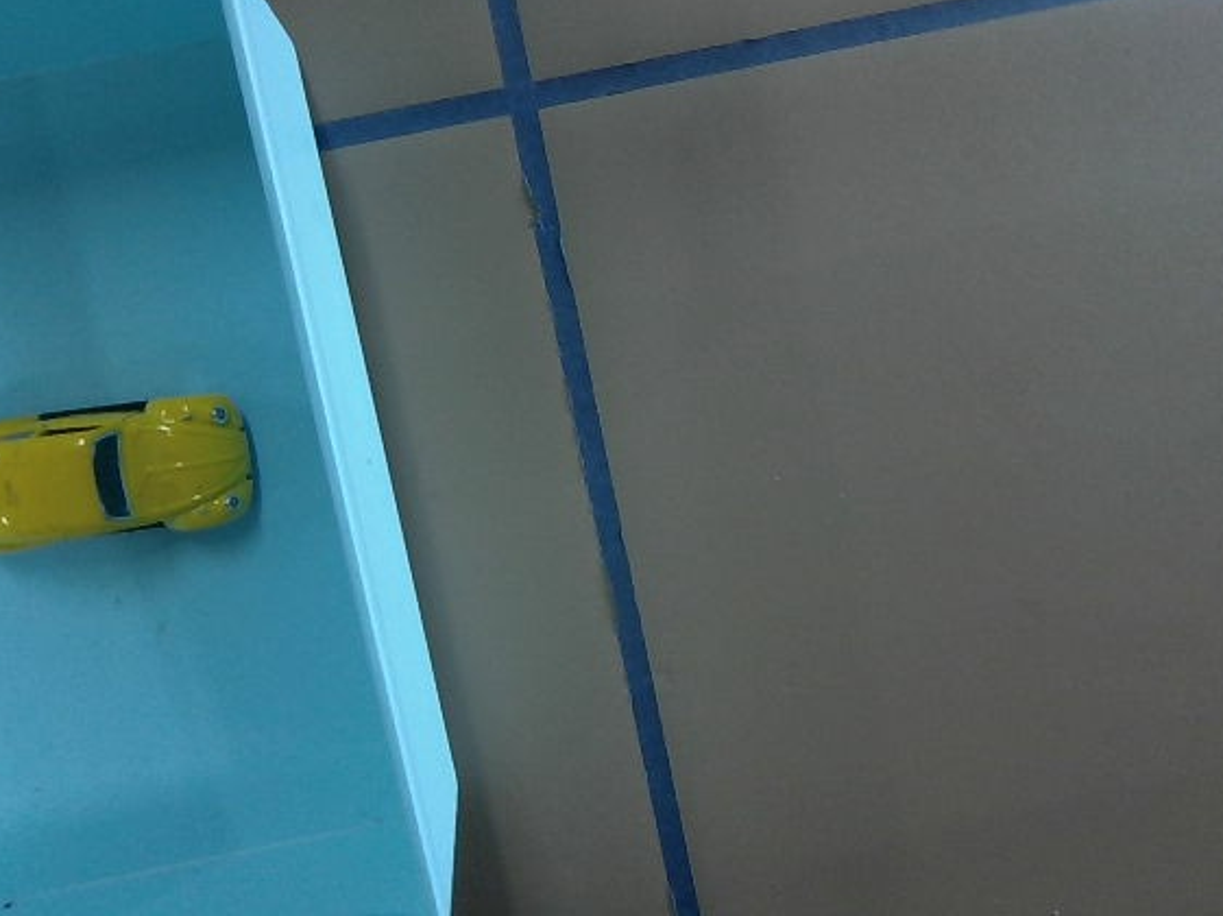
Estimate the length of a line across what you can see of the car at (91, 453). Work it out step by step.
Actual size ≈ 4.4 cm
Edges: (87, 409), (100, 532)
Apparent size = √((100 - 87)² + (532 - 409)²) = 124 px
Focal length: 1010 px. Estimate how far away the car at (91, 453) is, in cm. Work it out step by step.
Distance = focal length × actual size / apparent size = 1010 × 4.4 / 124 = 35.8 cm
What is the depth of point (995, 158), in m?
0.385
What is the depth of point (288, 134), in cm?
32.6
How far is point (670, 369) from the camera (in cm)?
38.6
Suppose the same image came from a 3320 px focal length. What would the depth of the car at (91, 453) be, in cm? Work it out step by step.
Distance = focal length × actual size / apparent size = 3320 × 4.4 / 124 = 117.8 cm
